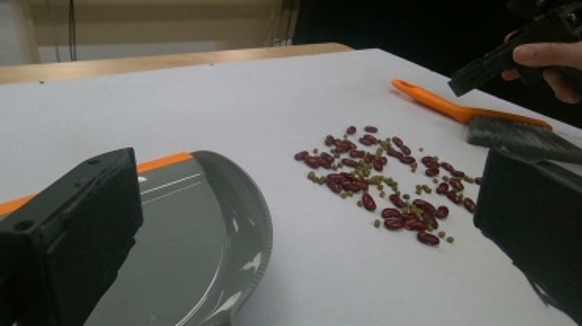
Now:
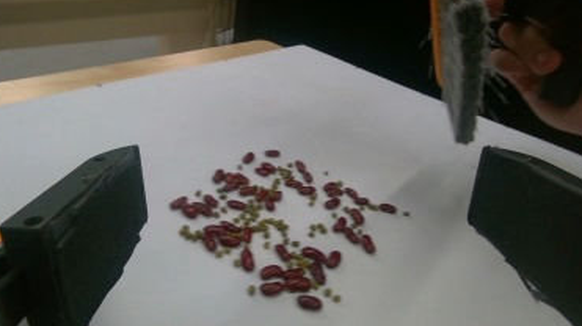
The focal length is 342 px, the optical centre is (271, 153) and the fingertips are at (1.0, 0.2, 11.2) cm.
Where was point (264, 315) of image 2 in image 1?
[390, 243]
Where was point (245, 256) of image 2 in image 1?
[366, 199]
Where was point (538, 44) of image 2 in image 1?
out of view
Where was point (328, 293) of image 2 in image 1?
[442, 235]
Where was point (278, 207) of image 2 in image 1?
[385, 169]
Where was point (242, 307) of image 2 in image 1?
[370, 235]
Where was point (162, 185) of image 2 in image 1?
[283, 142]
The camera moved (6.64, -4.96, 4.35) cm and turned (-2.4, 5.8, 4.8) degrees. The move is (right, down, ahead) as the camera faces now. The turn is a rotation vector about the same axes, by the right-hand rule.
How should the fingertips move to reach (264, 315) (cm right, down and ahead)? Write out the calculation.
Same point in image 1: (390, 243)
Lens distortion: small
Without the rotation = (390, 243) rotated by (2.4, -5.8, -4.8) degrees = (358, 217)
Shift in y = 217 − 315 = -98 px
Pixels from centre = 217 − 153 = 64 px
Depth = (focal length × move down − pixels from centre × move ahead) / shift = (342 × (-4.96) − 64 × 4.35) / (-98) = (-1696.32 − 278.4) / (-98) = -1974.72 / (-98) = 20.2 cm
Right of the camera = (x − centre x) × depth / focal length = (264 − 271) × 20.2 / 342 = -0.4 cm
Down from the camera = (y − centre y) × depth / focal length = (315 − 153) × 20.2 / 342 = 9.6 cm
Offset = (right, down, depth) − fingertips = (-0.4, 9.6, 20.2) − (1.0, 0.2, 11.2) = (-1.4, 9.4, 9.0) cm
Between the fingers? no
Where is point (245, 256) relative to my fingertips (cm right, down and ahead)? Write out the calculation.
Same point in image 1: (366, 199)
Lens distortion: small
Without the rotation = (366, 199) rotated by (2.4, -5.8, -4.8) degrees = (332, 177)
Shift in x = 332 − 245 = 87 px
Pixels from centre = 332 − 271 = 61 px
Depth = (focal length × move right − pixels from centre × move ahead) / shift = (342 × 6.64 − 61 × 4.35) / 87 = (2270.88 − 265.35) / 87 = 2005.53 / 87 = 23.1 cm
Right of the camera = (x − centre x) × depth / focal length = (245 − 271) × 23.1 / 342 = -1.8 cm
Down from the camera = (y − centre y) × depth / focal length = (256 − 153) × 23.1 / 342 = 7.0 cm
Offset = (right, down, depth) − fingertips = (-1.8, 7.0, 23.1) − (1.0, 0.2, 11.2) = (-2.8, 6.8, 11.9) cm
Between the fingers? no
